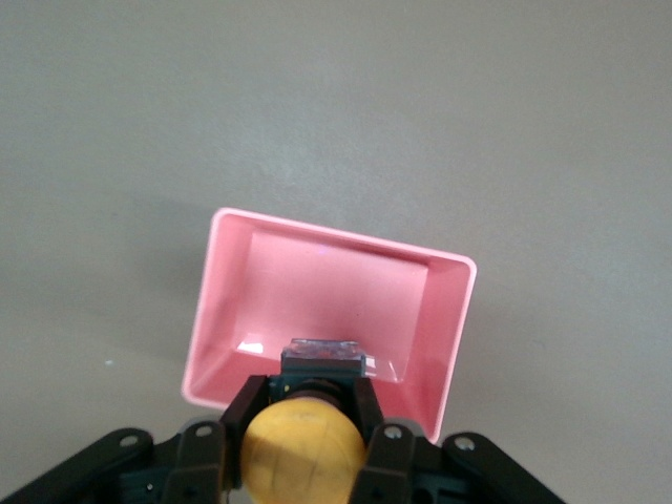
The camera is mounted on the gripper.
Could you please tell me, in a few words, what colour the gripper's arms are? Mostly black
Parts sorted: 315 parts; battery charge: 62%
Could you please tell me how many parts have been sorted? 315 parts have been sorted.
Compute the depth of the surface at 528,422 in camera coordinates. 30.2 cm.
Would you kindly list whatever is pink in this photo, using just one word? Tray
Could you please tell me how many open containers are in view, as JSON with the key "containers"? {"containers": 1}
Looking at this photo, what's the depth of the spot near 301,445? 11.9 cm.
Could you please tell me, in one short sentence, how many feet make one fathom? There are six feet in one fathom.
